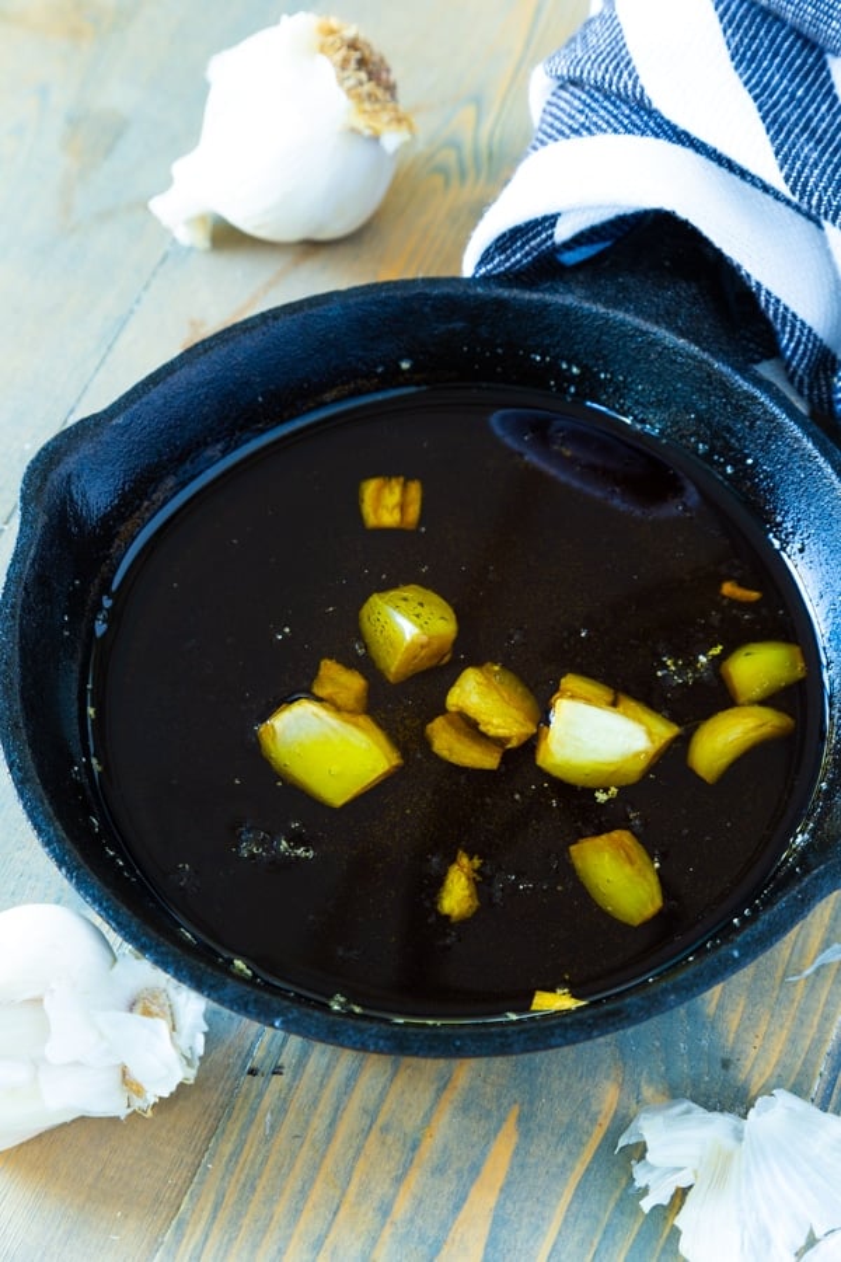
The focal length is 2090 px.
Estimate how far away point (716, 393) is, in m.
0.426
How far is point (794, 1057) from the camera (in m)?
0.403
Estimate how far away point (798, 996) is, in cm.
40.7
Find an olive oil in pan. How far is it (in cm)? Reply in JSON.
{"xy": [529, 606], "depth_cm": 42.3}
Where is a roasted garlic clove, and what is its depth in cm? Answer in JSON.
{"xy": [600, 735], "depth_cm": 40.1}
